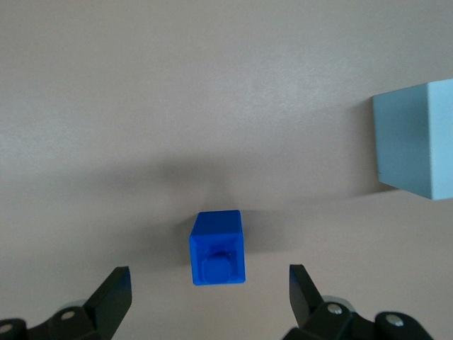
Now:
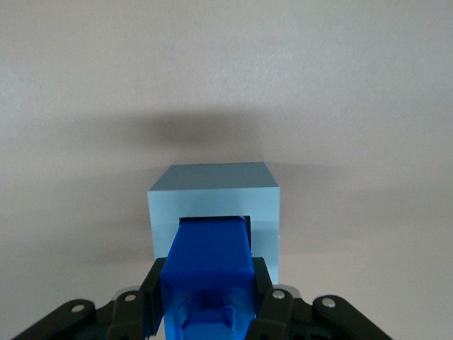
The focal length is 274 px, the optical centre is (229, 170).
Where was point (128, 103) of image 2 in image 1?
[337, 48]
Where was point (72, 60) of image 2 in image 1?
[288, 13]
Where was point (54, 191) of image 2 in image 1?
[264, 140]
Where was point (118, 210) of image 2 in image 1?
[325, 153]
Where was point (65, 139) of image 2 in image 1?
[278, 88]
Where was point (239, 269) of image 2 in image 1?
moved
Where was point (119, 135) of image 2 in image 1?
[328, 79]
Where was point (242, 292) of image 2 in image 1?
moved
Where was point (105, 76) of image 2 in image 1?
[317, 25]
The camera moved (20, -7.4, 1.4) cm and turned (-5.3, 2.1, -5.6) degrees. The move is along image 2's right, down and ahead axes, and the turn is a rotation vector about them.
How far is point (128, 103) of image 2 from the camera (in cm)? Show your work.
In image 1: (337, 48)
Lens distortion: small
Without the rotation = (337, 48) rotated by (5.3, -2.1, 5.6) degrees = (343, 30)
Disparity in x = 343 - 128 = 215 px
Pixels from centre = 343 - 229 = 114 px
Depth = (focal length · move right - pixels from centre · move ahead) / disparity = (274 · 20 - 114 · 1.4) / 215 = (5480 - 159.6) / 215 = 5320.4 / 215 = 24.7 cm
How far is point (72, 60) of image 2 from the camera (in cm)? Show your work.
In image 1: (288, 13)
Lens distortion: small
Without the rotation = (288, 13) rotated by (5.3, -2.1, 5.6) degrees = (298, -15)
Disparity in x = 298 - 72 = 226 px
Pixels from centre = 298 - 229 = 69 px
Depth = (focal length · move right - pixels from centre · move ahead) / disparity = (274 · 20 - 69 · 1.4) / 226 = (5480 - 96.6) / 226 = 5383.4 / 226 = 23.8 cm
